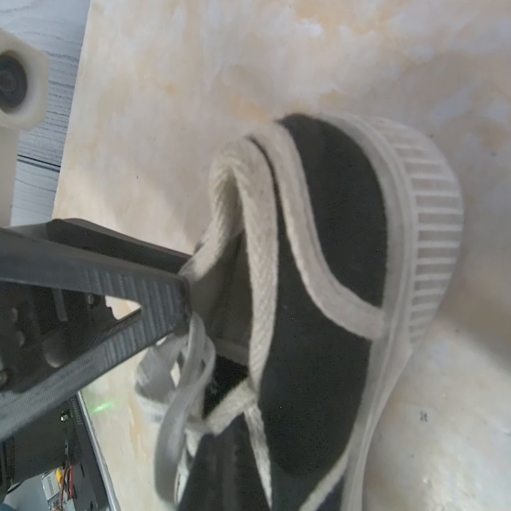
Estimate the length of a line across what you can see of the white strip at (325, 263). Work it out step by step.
True span ≈ 5.8 cm
Edge pixels: (256, 132), (363, 336)
Apparent span = √((363 − 256)² + (336 − 132)²) = 230 px
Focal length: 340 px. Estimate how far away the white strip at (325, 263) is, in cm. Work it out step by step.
Distance from the camera = focal length × true span / apparent span = 340 × 5.8 / 230 = 8.6 cm
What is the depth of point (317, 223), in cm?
8.4
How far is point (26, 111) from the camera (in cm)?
12.8
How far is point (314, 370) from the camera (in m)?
0.091
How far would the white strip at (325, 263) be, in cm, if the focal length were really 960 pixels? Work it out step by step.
Distance from the camera = focal length × true span / apparent span = 960 × 5.8 / 230 = 24.2 cm
